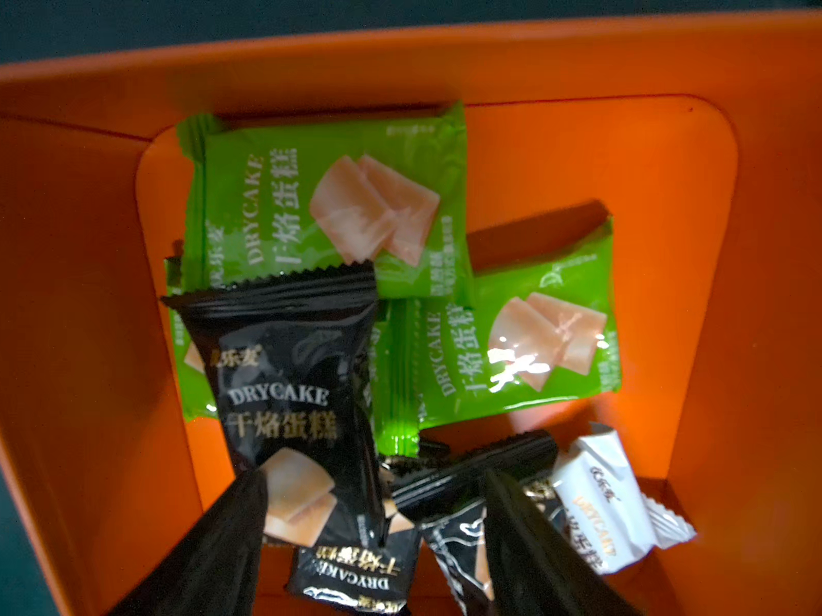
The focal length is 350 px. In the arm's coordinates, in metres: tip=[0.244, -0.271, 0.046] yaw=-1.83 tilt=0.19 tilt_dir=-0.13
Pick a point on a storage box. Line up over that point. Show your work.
Storage box: at (47, 266)
Going straight down, the gripper lands at: (375, 492)
Gap right in the image ~ -0.074 m
Gap up in the image ~ 0.060 m
Image right, in the arm's axes = (cos(yaw), sin(yaw)) = (cos(-1.83), sin(-1.83)) = (-0.256, -0.967)
Image up, in the arm's axes = (-sin(yaw), cos(yaw)) = (0.967, -0.256)
Move = gap right * image right + gap up * image up = -0.074 * (-0.256, -0.967) + 0.060 * (0.967, -0.256) = (0.077, 0.056) m
New position = tip + move = (0.244, -0.271) + (0.077, 0.056) = (0.321, -0.215) m
Distance to move = sqrt(0.077**2 + 0.056**2) = 0.095 m
Lined up to begin with (within 0.02 m)? 0.095 >= 0.02, so no
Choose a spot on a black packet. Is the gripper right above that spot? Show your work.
Black packet: at (297, 372)
Going straight down, the gripper lands at: (375, 492)
Gap right in the image ~ -0.020 m
Gap up in the image ~ 0.033 m
Image right, in the arm's axes = (cos(yaw), sin(yaw)) = (cos(-1.83), sin(-1.83)) = (-0.256, -0.967)
Image up, in the arm's axes = (-sin(yaw), cos(yaw)) = (0.967, -0.256)
Move = gap right * image right + gap up * image up = -0.020 * (-0.256, -0.967) + 0.033 * (0.967, -0.256) = (0.037, 0.011) m
New position = tip + move = (0.244, -0.271) + (0.037, 0.011) = (0.281, -0.260) m
Distance to move = sqrt(0.037**2 + 0.011**2) = 0.039 m
Lined up (within 0.02 m)? 0.039 >= 0.02, so no
